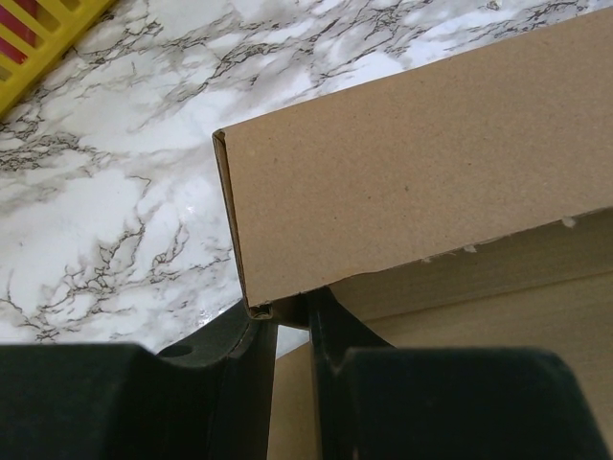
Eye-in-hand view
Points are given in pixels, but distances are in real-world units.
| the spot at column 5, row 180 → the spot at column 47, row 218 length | 4.6 cm |
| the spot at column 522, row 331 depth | 16.2 cm |
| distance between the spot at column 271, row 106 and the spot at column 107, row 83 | 11.5 cm |
